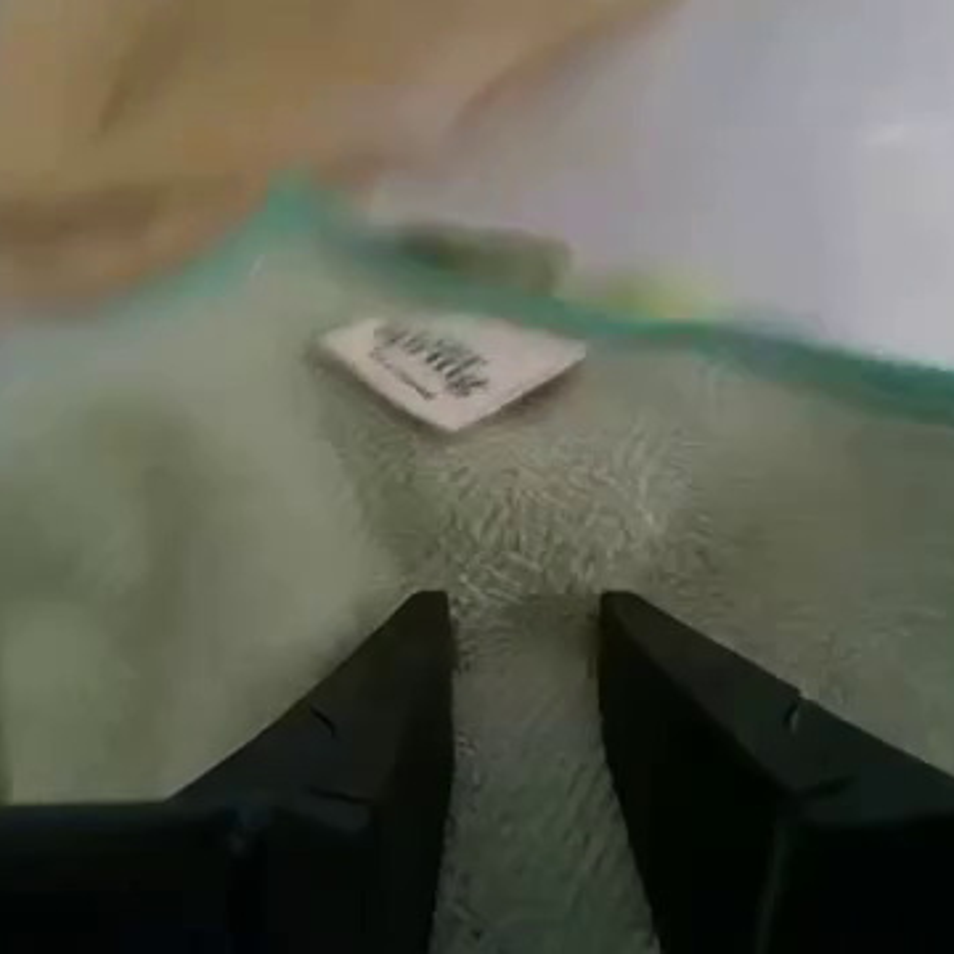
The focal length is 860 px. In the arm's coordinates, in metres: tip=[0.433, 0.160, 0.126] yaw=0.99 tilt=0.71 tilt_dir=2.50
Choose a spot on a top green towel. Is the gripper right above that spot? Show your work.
Top green towel: at (465, 504)
Spot straight below the gripper: (531, 628)
Error right in the picture: about -0.009 m
Error up in the picture: about 0.017 m
Picture right, in the arm's axes = (cos(yaw), sin(yaw)) = (cos(0.99), sin(0.99)) = (0.549, 0.836)
Picture up, in the arm's axes = (-sin(yaw), cos(yaw)) = (-0.836, 0.549)
Move = error right * picture right + error up * picture up = -0.009 * (0.549, 0.836) + 0.017 * (-0.836, 0.549) = (-0.019, 0.002) m
Goal = tip + move = (0.433, 0.160) + (-0.019, 0.002) = (0.414, 0.162) m
Length of the move = sqrt((-0.019)^2 + 0.002^2) = 0.019 m
Lined up (within 0.02 m)? 0.019 < 0.02, so yes
